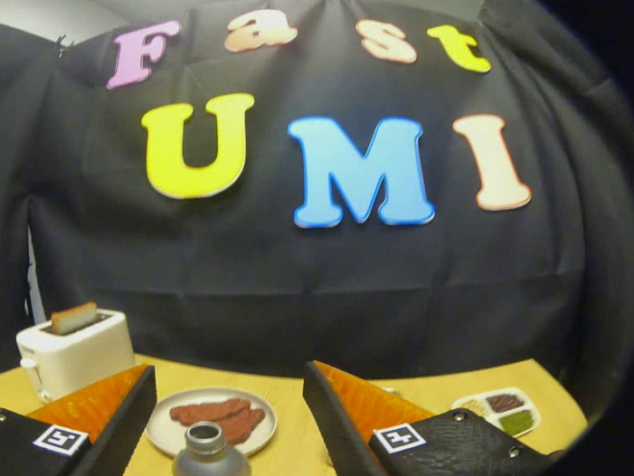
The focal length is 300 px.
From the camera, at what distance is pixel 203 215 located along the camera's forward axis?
0.66 metres

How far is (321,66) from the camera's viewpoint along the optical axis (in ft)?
2.19

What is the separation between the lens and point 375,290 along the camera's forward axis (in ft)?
2.08

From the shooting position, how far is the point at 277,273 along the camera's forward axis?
64.3 cm

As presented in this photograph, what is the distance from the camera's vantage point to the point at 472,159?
0.64 metres

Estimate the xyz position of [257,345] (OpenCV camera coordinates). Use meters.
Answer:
(-0.128, 0.286, 0.638)

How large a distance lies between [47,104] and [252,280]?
3.703 ft

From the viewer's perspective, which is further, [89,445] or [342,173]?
[342,173]

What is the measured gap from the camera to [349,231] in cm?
64.3

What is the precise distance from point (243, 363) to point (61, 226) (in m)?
0.75

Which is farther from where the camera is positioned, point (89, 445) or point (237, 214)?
point (237, 214)

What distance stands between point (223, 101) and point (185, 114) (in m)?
0.11

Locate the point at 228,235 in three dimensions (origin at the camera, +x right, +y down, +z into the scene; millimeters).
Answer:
(-200, -7, 651)

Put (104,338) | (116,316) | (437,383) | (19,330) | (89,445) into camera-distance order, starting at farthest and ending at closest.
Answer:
(19,330), (437,383), (116,316), (104,338), (89,445)

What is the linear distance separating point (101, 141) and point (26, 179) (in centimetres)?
39.3

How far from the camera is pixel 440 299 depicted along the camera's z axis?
2.057ft

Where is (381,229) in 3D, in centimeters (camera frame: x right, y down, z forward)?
(14.2, -2.2, 64.1)

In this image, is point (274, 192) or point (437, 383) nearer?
point (437, 383)

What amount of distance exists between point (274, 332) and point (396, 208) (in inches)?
16.43

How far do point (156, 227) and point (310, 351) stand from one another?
1.686ft

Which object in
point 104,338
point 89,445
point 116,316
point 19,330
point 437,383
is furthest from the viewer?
point 19,330

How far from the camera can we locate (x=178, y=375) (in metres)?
0.48

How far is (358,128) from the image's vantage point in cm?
65.8
